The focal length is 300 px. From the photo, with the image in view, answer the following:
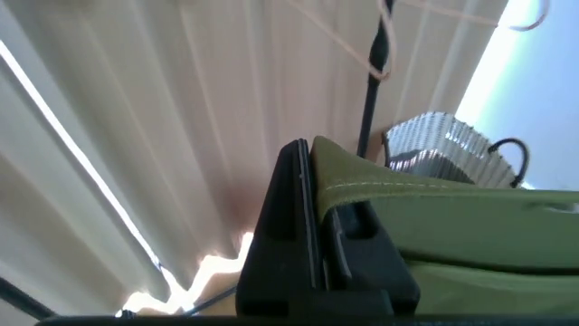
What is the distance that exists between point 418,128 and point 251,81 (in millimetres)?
627

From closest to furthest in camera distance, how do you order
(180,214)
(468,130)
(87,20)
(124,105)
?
(87,20) < (124,105) < (180,214) < (468,130)

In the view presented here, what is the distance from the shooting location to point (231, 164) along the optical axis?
2.637 feet

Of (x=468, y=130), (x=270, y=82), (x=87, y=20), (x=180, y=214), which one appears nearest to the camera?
(x=87, y=20)

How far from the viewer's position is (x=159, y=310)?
1.017 meters

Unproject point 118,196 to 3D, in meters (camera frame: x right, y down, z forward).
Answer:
(-0.413, 0.080, 0.714)

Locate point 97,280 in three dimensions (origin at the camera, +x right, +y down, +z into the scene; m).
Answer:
(-0.548, 0.334, 0.840)

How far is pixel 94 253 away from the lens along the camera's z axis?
78.6cm

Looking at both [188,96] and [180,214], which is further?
[180,214]

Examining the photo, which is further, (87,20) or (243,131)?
(243,131)

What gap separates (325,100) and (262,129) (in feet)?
0.620

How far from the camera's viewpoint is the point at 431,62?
875 mm

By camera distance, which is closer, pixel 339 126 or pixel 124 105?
pixel 124 105

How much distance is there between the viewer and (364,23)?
0.697 metres

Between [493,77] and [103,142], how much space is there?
4.170ft

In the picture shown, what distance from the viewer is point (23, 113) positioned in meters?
0.516

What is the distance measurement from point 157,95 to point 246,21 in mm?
233

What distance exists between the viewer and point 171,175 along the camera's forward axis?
2.430 ft

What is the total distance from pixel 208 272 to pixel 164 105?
0.665m

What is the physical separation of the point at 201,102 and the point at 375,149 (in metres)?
0.639

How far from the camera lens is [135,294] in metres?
0.974

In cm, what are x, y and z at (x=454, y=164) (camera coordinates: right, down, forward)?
(60.4, 0.0, 105.9)

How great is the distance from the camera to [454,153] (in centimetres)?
103.8
